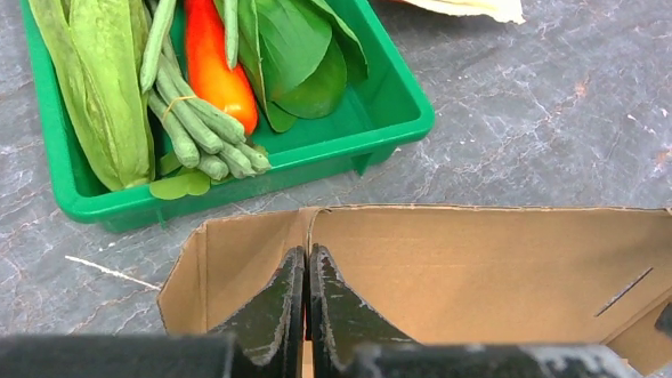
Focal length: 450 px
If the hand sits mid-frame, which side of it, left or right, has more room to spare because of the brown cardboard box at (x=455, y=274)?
Left.

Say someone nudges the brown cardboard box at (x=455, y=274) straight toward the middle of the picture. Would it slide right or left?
Left.

